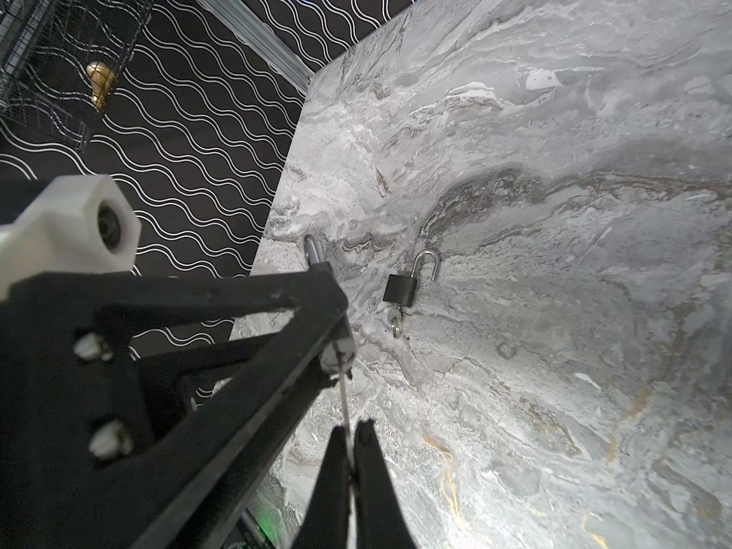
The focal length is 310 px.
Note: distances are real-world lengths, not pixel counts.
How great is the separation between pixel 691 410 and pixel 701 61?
0.692 ft

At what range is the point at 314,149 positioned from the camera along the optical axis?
1.789ft

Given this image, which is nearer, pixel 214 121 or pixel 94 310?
pixel 94 310

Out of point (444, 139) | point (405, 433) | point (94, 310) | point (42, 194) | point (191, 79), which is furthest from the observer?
point (191, 79)

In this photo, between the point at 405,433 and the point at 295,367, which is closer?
the point at 295,367

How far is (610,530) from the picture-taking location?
7.08 inches

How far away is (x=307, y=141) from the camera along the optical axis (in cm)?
57.3

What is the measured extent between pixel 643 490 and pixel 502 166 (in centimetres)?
23.3

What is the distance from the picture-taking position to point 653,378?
186 millimetres

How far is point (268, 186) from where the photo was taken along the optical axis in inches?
25.97

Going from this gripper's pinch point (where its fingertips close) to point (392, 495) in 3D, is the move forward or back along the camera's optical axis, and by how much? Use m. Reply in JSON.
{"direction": "back", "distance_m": 0.027}

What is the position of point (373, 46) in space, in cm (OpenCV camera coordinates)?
(1.1, -36.1, 51.0)

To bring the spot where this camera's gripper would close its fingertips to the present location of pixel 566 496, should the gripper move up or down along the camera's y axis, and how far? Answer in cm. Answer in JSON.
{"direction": "down", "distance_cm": 7.7}

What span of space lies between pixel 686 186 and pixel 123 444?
297mm

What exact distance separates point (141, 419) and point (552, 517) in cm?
23.5

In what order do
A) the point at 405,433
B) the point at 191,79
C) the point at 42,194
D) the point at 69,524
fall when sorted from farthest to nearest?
the point at 191,79
the point at 405,433
the point at 42,194
the point at 69,524

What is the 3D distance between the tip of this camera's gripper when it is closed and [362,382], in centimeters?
23.5

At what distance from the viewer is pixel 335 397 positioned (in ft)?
1.12

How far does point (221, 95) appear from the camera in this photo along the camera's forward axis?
584mm

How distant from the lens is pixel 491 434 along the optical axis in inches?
9.12

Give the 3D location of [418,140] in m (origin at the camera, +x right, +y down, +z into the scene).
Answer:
(0.063, -0.153, 0.373)

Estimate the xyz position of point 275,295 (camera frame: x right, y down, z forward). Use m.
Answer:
(-0.028, 0.006, 0.091)

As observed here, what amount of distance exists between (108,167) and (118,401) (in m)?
0.56

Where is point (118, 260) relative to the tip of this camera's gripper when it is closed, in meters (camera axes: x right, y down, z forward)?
(-0.102, -0.054, 0.032)

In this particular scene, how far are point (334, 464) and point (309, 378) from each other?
3.8 centimetres

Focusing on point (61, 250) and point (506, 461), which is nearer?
point (61, 250)

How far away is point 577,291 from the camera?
22.2 cm
